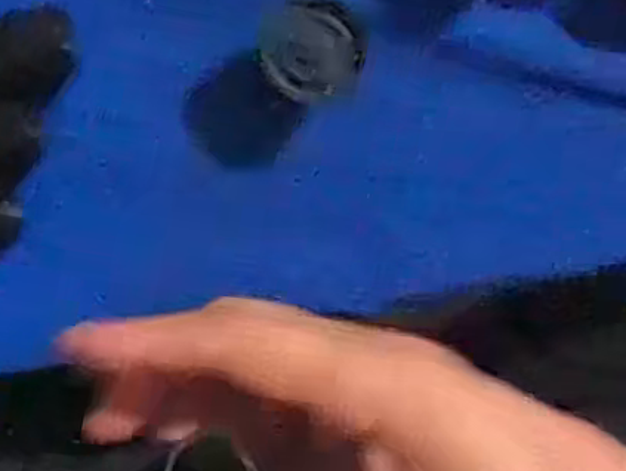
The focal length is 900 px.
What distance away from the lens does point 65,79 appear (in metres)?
0.310

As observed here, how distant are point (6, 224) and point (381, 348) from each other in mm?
150

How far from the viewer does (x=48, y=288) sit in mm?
315

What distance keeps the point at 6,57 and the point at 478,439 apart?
0.664 feet

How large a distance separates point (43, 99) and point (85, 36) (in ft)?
0.087

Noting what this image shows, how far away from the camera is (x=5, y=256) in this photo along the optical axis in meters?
0.313

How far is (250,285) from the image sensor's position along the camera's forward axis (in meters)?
0.336

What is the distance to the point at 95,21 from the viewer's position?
0.309 m

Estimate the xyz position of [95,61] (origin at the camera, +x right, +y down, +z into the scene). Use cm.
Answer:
(-7.6, -6.1, 31.0)

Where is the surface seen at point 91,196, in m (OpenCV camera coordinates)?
(-0.078, -0.014, 0.315)

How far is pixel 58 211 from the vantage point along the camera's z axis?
1.029 feet

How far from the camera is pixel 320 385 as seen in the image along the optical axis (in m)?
0.227

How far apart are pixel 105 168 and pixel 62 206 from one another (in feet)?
0.066

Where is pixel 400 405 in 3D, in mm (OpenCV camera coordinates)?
(21, 42, 225)

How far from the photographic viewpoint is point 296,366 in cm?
22.8

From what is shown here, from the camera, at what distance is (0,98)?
31.0cm
